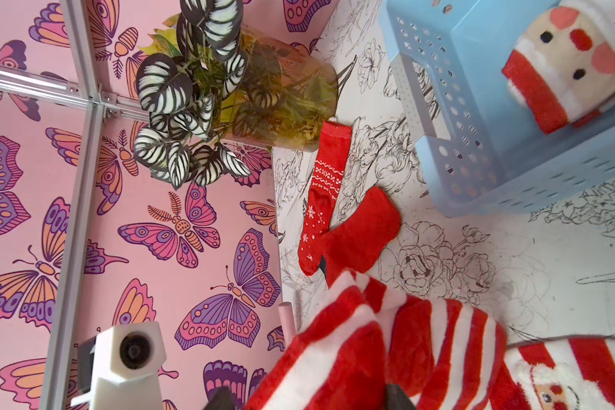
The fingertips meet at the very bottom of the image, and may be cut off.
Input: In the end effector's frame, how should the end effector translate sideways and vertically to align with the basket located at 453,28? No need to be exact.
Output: The in-plane displacement from the gripper axis to the basket located at 453,28 amounts to 14 cm to the right and 13 cm up.
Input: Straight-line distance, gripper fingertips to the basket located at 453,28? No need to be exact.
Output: That's about 34 cm.
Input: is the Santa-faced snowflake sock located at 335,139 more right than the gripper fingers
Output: yes
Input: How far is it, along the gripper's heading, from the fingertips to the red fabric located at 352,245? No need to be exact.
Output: Roughly 29 cm.
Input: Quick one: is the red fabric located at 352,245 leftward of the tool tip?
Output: no
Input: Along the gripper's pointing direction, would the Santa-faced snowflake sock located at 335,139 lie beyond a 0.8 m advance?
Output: no
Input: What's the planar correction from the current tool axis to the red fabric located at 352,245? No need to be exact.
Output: It's 6 cm to the right and 10 cm down.
